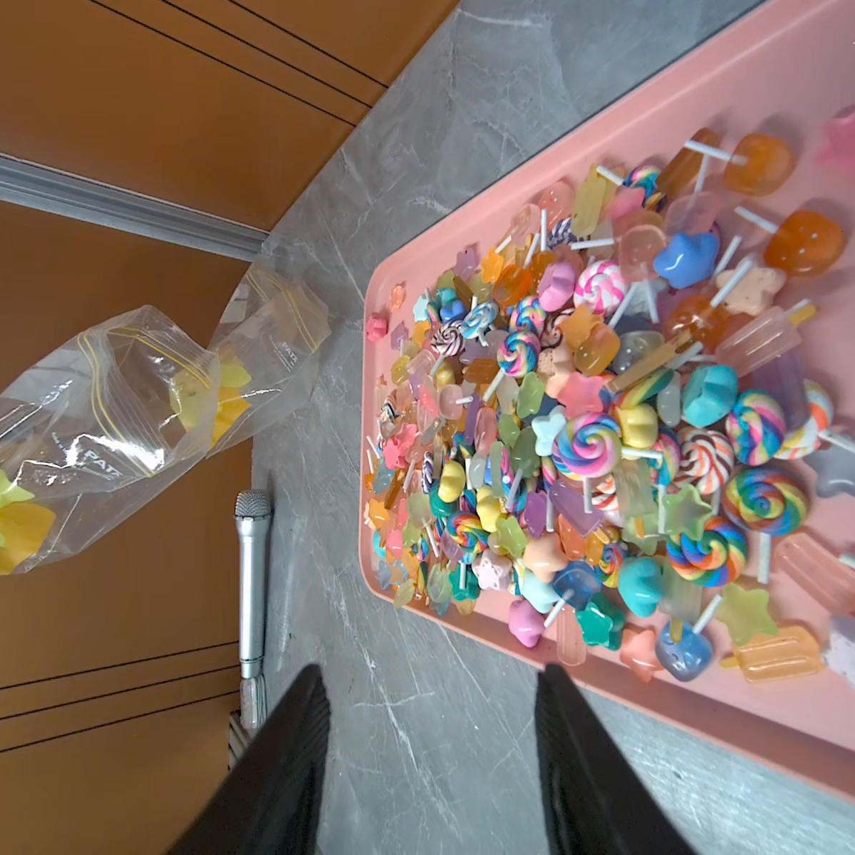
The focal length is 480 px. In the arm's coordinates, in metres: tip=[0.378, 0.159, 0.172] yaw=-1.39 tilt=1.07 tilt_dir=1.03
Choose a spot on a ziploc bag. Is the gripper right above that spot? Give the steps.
Ziploc bag: at (80, 443)
Where the gripper would land: (758, 598)
Offset right in the picture ~ -0.324 m
Offset up in the picture ~ 0.066 m
Picture right, in the arm's axes = (cos(yaw), sin(yaw)) = (cos(-1.39), sin(-1.39)) = (0.180, -0.984)
Picture up, in the arm's axes = (-sin(yaw), cos(yaw)) = (0.984, 0.180)
Move = offset right * picture right + offset up * picture up = -0.324 * (0.180, -0.984) + 0.066 * (0.984, 0.180) = (0.007, 0.331) m
Goal = tip + move = (0.378, 0.159) + (0.007, 0.331) = (0.385, 0.490) m
Distance to move = sqrt(0.007**2 + 0.331**2) = 0.331 m
Lined up (within 0.02 m)? 0.331 >= 0.02, so no
